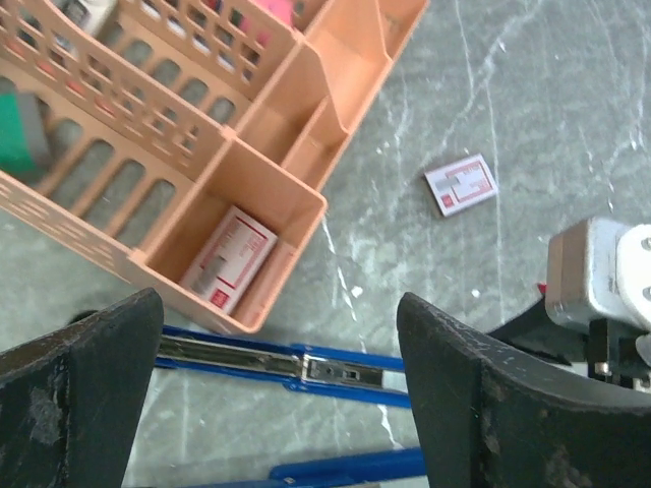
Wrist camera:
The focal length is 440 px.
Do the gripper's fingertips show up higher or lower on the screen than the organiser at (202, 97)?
lower
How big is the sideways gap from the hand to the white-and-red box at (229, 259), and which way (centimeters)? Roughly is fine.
left by 4 cm
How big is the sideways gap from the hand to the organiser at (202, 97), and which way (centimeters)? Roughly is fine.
left by 6 cm
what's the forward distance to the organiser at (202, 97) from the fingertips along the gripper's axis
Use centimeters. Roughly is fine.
approximately 21 cm
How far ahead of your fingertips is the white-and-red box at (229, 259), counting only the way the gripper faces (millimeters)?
approximately 94 mm
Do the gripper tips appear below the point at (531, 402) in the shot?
no
